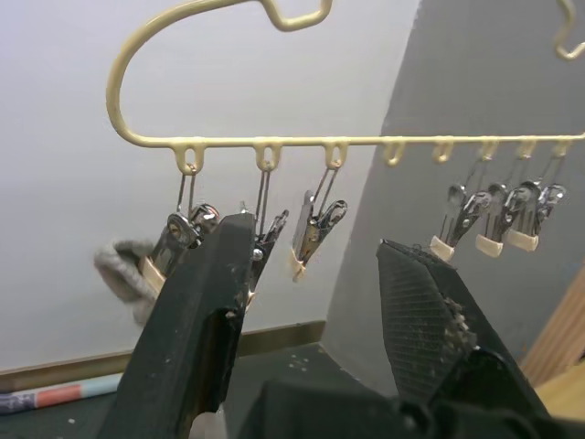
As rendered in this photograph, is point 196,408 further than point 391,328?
No

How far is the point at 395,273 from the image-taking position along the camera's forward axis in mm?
91

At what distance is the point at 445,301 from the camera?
7.0cm

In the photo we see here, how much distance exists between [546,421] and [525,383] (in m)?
0.017

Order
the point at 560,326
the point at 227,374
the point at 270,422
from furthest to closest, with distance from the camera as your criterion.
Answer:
the point at 560,326
the point at 227,374
the point at 270,422

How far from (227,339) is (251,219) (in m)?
0.041

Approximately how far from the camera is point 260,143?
19.6cm

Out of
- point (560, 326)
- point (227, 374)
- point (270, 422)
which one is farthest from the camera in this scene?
point (560, 326)

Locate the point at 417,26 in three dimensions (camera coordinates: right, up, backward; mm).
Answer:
(303, 456, -849)

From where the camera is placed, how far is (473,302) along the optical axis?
7.1cm

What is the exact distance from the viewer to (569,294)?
19.80 inches

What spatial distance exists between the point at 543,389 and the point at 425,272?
39.8 centimetres

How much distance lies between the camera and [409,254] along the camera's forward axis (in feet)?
0.292

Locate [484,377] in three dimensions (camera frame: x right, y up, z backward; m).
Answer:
(0.034, -0.028, -0.061)

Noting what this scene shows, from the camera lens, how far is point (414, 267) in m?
0.083

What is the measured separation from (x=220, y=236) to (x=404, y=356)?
1.94 inches

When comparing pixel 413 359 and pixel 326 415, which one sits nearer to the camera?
pixel 326 415

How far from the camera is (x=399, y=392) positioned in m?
0.076

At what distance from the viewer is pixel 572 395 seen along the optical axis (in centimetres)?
34.3

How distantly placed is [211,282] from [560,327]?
24.79 inches

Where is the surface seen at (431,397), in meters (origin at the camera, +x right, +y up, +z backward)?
(0.027, -0.034, -0.067)

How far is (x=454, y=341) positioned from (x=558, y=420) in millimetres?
19

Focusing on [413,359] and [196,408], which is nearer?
[196,408]
